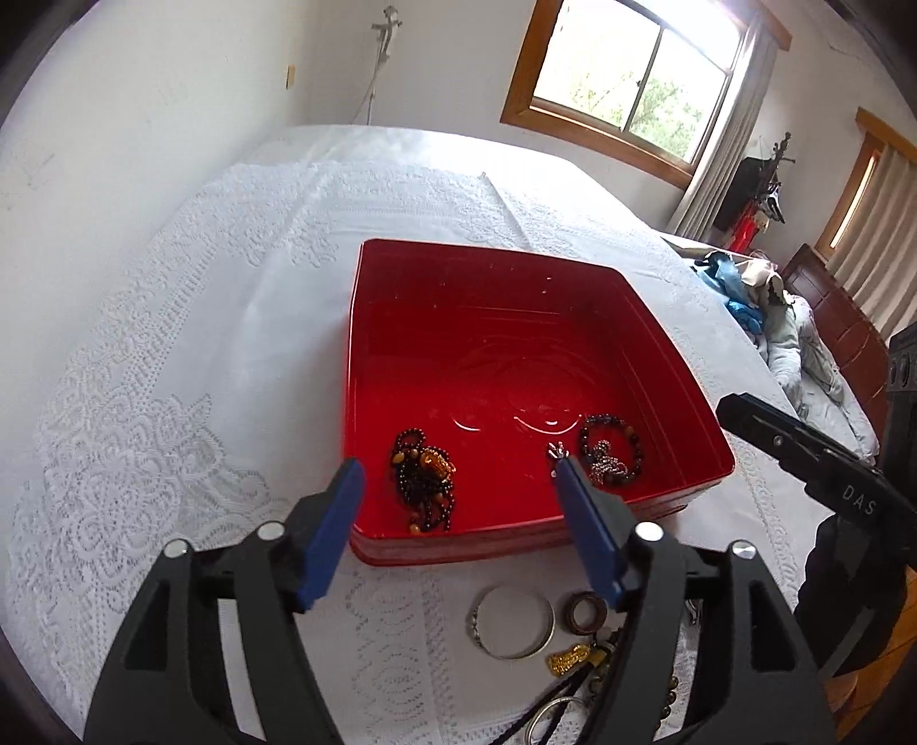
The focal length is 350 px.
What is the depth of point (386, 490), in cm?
20.6
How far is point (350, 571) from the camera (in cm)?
17.0
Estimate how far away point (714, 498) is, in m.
0.24
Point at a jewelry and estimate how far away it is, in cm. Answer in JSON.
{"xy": [424, 471], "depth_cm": 20.8}
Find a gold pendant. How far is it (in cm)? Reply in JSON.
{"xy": [561, 663], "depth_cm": 15.0}
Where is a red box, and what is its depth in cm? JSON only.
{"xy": [492, 350], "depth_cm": 30.6}
